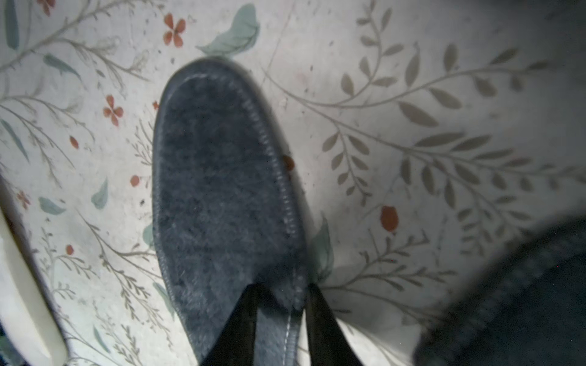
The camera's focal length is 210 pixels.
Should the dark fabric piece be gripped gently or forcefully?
Gently
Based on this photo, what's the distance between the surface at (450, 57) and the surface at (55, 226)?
~24.8 cm.
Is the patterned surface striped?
No, it's floral.
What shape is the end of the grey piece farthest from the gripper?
It is rounded.
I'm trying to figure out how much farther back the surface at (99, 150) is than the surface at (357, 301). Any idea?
~3.1 cm.
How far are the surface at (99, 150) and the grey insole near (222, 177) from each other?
~8.4 cm.
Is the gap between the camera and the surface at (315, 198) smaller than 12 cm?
Yes.
